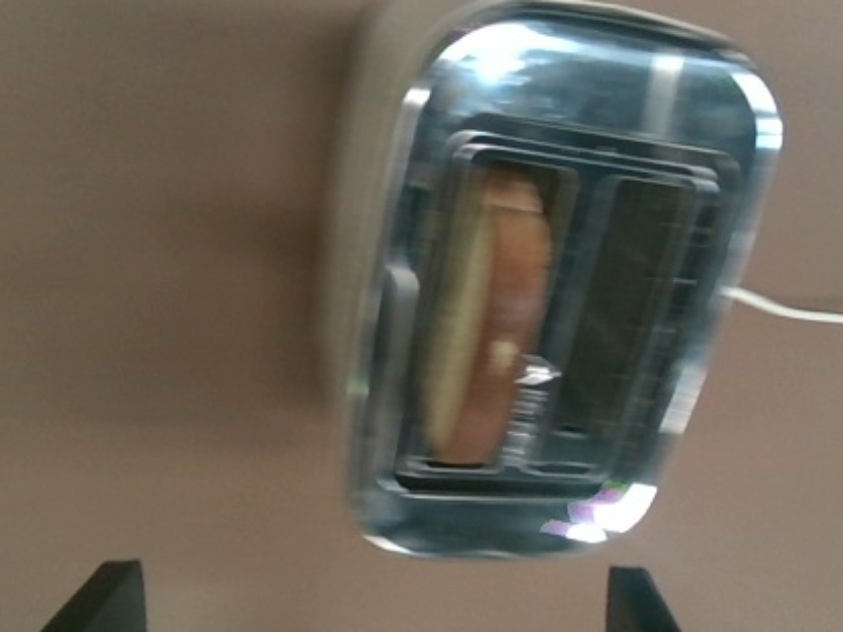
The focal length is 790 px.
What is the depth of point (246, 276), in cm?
47.9
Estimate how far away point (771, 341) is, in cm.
57.8
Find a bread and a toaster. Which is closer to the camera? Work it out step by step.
Bread: at (485, 319), depth: about 27.5 cm
Toaster: at (564, 276), depth: about 31.6 cm
Comparison: 27.5 < 31.6
Closer: bread
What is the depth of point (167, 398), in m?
0.504
